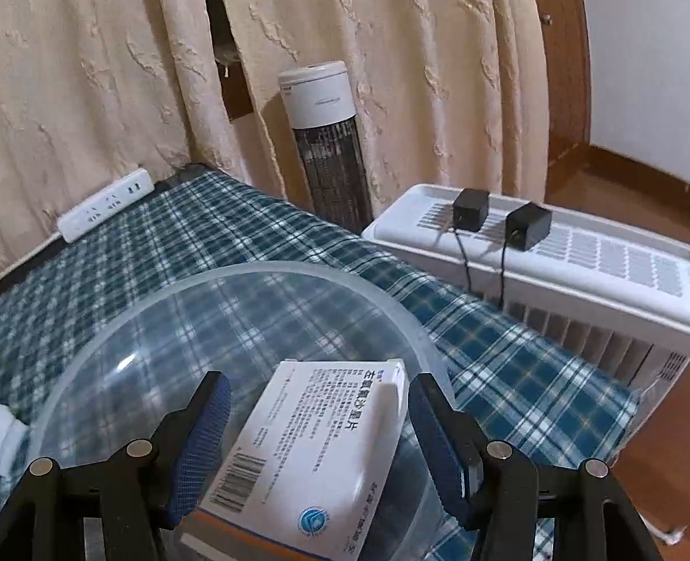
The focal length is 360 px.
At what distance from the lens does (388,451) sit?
0.384 feet

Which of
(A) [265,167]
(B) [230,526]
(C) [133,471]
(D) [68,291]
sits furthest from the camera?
(A) [265,167]

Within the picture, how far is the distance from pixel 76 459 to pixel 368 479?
17.9 centimetres

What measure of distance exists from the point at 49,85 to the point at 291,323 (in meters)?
0.568

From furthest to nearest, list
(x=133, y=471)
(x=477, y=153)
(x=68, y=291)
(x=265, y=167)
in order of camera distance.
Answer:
(x=477, y=153), (x=265, y=167), (x=68, y=291), (x=133, y=471)

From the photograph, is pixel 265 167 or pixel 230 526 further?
pixel 265 167

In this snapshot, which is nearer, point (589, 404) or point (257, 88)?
point (589, 404)

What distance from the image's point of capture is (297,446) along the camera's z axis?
12.6 cm

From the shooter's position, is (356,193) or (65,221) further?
(356,193)

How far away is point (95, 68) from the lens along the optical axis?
373 millimetres

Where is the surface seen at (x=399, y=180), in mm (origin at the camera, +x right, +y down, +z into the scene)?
(137, -245, 855)

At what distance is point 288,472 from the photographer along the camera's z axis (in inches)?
4.62

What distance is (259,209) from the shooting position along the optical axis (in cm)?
36.5

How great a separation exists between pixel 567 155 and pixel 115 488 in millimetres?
2274

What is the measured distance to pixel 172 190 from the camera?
50.4cm

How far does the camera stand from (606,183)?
1.740 m

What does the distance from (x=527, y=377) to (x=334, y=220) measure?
571 mm

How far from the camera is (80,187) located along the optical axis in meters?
0.476

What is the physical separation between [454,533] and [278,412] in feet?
0.297

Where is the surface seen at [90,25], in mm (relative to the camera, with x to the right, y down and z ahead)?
(-371, -390, 328)

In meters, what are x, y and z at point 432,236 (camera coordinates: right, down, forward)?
(0.125, -0.063, 0.498)

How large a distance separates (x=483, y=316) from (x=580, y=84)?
7.240 ft

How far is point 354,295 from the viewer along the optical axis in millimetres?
187
